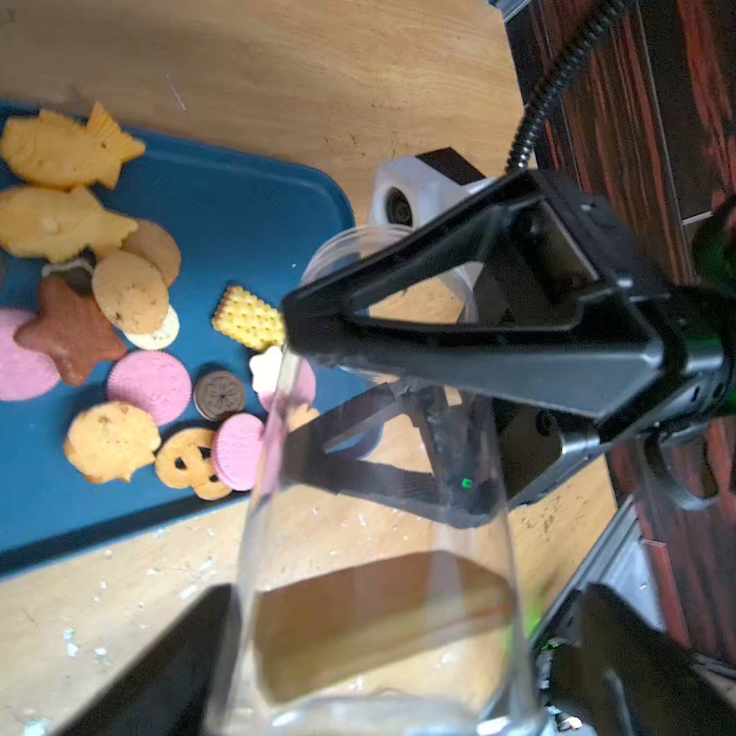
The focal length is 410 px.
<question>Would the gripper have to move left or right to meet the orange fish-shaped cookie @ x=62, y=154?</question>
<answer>left</answer>
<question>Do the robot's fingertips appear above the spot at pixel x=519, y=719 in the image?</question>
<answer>yes</answer>
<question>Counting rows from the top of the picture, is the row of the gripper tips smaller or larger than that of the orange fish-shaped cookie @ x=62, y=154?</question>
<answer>larger</answer>
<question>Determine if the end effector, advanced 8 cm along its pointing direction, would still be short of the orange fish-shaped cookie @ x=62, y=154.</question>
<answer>yes</answer>
